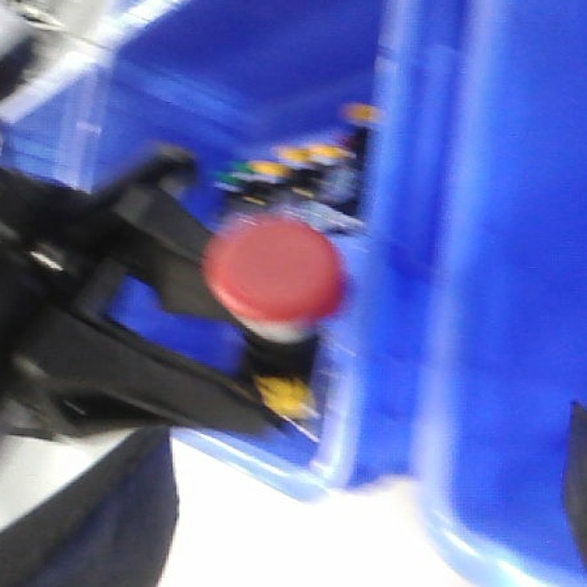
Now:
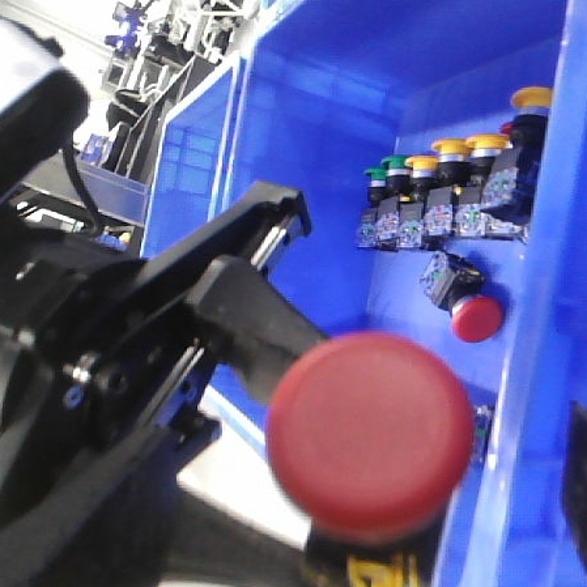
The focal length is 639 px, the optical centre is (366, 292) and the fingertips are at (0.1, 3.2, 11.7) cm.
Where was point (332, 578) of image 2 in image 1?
[243, 386]
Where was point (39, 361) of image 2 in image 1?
[9, 250]
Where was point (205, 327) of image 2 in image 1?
[130, 241]
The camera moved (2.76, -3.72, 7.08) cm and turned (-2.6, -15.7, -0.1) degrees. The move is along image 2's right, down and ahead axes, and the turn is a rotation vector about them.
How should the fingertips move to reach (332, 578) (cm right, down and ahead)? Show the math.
Match in image 1: (243, 386)
Lens distortion: small
With the camera's turn undone = (243, 386) rotated by (2.6, 15.7, 0.1) degrees = (420, 355)
Shift in y = 355 − 578 = -223 px
Pixels from centre = 355 − 292 = 63 px
Depth = (focal length × move down − pixels from centre × move ahead) ÷ shift = (639 × (-3.72) − 63 × 7.08) ÷ (-223) = (-2377.08 − 446.04) ÷ (-223) = -2823.12 ÷ (-223) = 12.7 cm
Right of the camera = (x − centre x) × depth ÷ focal length = (332 − 366) × 12.7 ÷ 639 = -0.7 cm
Down from the camera = (y − centre y) × depth ÷ focal length = (578 − 292) × 12.7 ÷ 639 = 5.7 cm
From the fingertips = (right, down, depth) − fingertips = (-0.7, 5.7, 12.7) − (0.1, 3.2, 11.7) = (-0.8, 2.5, 1.0) cm
Would closing now pinch that exact spot? no
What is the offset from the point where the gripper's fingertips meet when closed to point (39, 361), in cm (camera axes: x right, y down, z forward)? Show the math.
Match in image 1: (9, 250)
Lens distortion: small
With the camera's turn undone = (9, 250) rotated by (2.6, 15.7, 0.1) degrees = (212, 226)
Shift in x = 212 − 39 = 173 px
Pixels from centre = 212 − 366 = -154 px
Depth = (focal length × move right − pixels from centre × move ahead) ÷ shift = (639 × 2.76 − (-154) × 7.08) ÷ 173 = (1763.64 − (-1090.32)) ÷ 173 = 2853.96 ÷ 173 = 16.5 cm
Right of the camera = (x − centre x) × depth ÷ focal length = (39 − 366) × 16.5 ÷ 639 = -8.4 cm
Down from the camera = (y − centre y) × depth ÷ focal length = (361 − 292) × 16.5 ÷ 639 = 1.8 cm
From the fingertips = (right, down, depth) − fingertips = (-8.4, 1.8, 16.5) − (0.1, 3.2, 11.7) = (-8.5, -1.4, 4.8) cm
Would closing now pinch that exact spot? no
